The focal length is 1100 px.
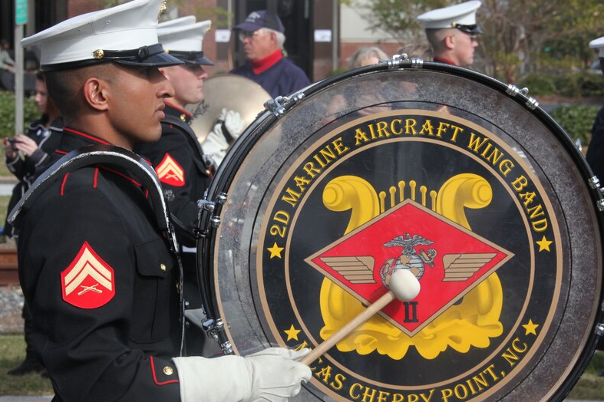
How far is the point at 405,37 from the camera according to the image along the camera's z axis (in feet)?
76.8

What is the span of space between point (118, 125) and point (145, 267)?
34 centimetres

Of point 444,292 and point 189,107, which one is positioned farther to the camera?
point 189,107

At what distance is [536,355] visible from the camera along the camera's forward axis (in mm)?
2644

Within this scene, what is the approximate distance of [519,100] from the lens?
261 centimetres

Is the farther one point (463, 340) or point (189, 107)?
point (189, 107)

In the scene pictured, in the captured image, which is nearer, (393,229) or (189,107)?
(393,229)

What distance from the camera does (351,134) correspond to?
2.57 metres

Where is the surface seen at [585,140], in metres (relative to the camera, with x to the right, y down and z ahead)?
(5.00, -1.08, 19.30)

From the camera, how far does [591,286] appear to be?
270cm

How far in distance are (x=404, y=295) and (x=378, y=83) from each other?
0.50 meters

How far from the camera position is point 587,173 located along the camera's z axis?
2.64 m

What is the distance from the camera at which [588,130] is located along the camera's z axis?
63.6ft

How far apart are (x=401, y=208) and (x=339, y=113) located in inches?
10.5

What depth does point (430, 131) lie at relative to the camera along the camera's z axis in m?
2.58

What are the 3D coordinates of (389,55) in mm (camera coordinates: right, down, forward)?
(1859, -3090, 23269)

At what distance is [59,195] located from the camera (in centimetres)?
233

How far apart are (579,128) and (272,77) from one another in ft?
43.8

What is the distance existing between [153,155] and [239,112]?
7.62 feet

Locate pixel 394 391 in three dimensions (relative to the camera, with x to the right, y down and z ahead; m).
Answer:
(0.22, 0.45, 2.58)

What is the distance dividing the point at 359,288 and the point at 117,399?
2.12 feet
